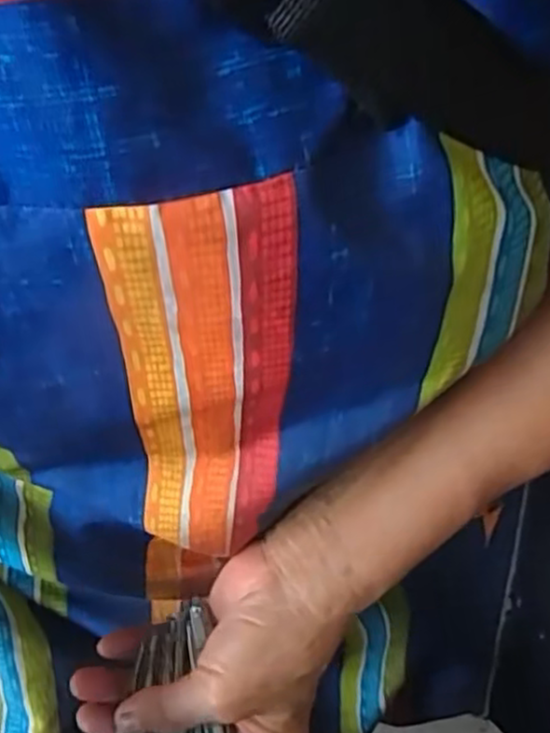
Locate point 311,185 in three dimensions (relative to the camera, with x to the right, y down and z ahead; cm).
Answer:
(0.8, -4.2, 19.3)

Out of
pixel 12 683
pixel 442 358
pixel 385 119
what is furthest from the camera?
pixel 12 683

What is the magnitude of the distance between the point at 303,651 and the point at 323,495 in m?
0.069

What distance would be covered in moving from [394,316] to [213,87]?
8.6 centimetres

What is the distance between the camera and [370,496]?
30.9 cm

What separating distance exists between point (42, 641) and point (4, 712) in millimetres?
49

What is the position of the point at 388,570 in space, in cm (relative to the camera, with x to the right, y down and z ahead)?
(4.6, 8.4, 29.3)

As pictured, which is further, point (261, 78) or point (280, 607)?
point (280, 607)

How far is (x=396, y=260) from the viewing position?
21.9 cm

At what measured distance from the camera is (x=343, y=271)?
8.27 inches

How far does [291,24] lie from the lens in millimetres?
180

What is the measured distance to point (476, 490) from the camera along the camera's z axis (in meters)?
0.301

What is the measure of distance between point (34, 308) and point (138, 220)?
0.150 feet

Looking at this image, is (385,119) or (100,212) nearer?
(100,212)

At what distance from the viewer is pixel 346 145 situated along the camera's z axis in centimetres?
20.0

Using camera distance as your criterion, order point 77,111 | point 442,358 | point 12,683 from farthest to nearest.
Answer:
point 12,683 > point 442,358 > point 77,111

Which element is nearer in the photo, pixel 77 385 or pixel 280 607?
pixel 77 385

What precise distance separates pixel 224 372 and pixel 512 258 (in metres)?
0.097

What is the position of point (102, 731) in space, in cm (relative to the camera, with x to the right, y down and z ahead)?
(-8.0, 16.9, 30.8)

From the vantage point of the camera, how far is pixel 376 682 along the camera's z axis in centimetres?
46.2

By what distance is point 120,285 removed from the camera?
19.9cm

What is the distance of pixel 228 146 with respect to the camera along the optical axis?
7.28 inches

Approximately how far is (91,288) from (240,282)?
1.57 inches
